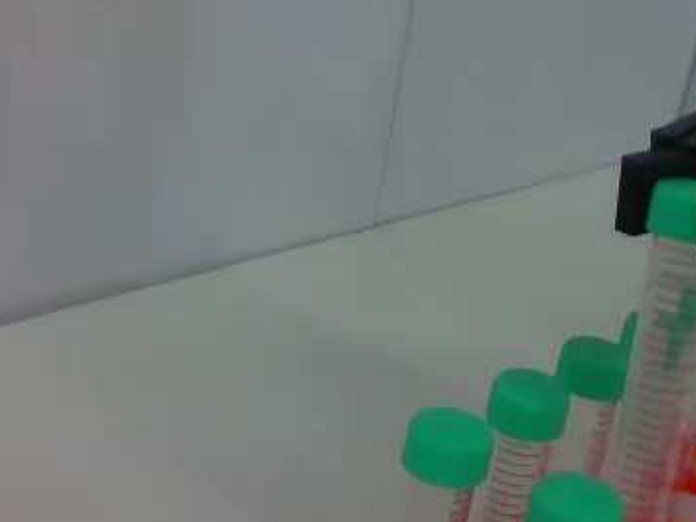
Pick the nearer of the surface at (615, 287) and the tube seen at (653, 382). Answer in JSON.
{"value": "tube seen at (653, 382)"}
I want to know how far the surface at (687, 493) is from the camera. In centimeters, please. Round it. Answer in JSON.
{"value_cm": 40}
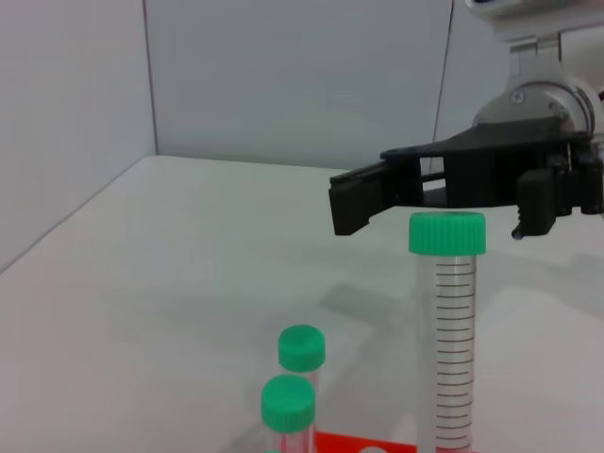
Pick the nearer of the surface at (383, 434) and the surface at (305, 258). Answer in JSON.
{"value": "surface at (383, 434)"}
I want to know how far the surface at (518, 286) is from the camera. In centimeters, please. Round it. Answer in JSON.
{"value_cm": 52}
